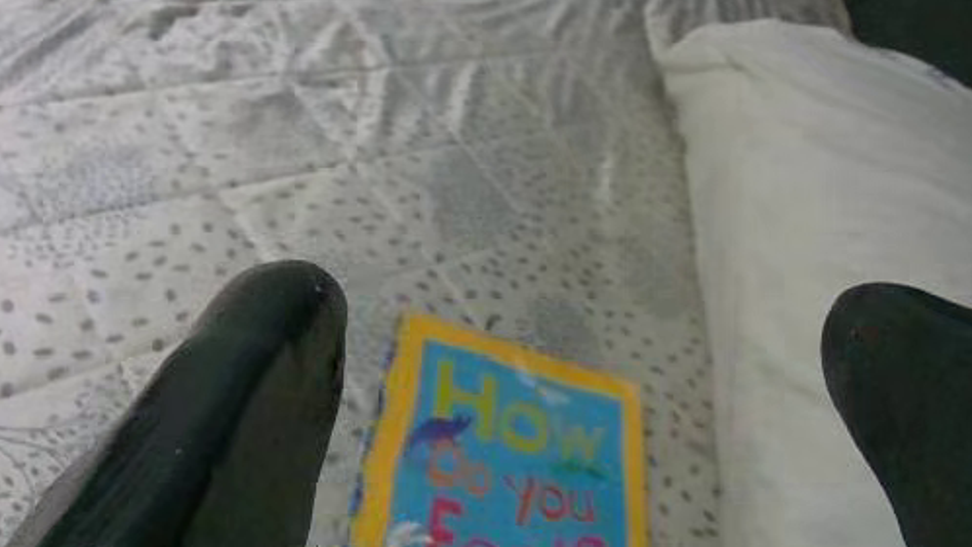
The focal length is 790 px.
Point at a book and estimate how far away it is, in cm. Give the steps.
Position in the image: (498, 528)
Edge pixels: (364, 468), (646, 536)
Size in pixels = sqrt((646 - 364)**2 + (536 - 468)**2) = 290 px
Physical size ~ 16.4 cm
Depth = focal length * physical size / size in pixels = 790 * 16.4 / 290 = 44.7 cm
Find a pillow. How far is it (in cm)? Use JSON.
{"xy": [844, 167], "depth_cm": 54.6}
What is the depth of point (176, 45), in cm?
57.6
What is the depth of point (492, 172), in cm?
61.8
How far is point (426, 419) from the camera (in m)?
0.441
